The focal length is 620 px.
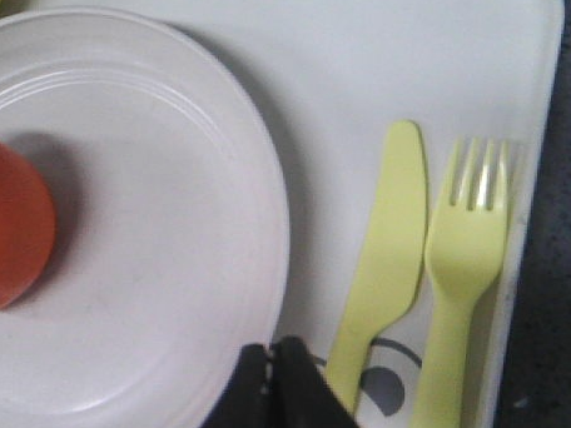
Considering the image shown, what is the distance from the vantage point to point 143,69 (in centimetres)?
26.1

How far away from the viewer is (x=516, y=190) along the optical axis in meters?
0.210

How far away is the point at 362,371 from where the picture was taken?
8.34 inches

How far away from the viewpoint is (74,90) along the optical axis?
26.7 centimetres

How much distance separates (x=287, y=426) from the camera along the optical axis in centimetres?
8.5

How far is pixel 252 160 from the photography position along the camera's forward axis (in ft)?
0.783

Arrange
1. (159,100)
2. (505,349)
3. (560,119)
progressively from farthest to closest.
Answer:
(159,100), (560,119), (505,349)

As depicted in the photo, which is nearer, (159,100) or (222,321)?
(222,321)

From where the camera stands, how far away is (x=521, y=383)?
0.206m

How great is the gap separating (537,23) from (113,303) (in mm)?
189

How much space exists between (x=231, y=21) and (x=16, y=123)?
104mm

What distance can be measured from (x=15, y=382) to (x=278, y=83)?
0.514 feet

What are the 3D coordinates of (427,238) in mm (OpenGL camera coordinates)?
(49, -9, -216)

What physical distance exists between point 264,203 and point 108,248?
0.218ft

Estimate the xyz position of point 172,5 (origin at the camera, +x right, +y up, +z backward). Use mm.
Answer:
(-49, 90, -267)

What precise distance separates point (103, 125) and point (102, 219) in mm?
41

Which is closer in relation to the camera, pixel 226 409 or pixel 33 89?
pixel 226 409

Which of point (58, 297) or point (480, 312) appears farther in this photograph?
point (58, 297)

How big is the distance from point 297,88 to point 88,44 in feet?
0.316

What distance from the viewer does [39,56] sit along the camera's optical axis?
0.274 metres

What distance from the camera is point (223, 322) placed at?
0.746 feet

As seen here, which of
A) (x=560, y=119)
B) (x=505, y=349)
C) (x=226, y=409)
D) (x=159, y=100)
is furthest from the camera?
(x=159, y=100)

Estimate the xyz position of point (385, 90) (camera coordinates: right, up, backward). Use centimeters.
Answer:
(3.8, 4.7, -23.6)
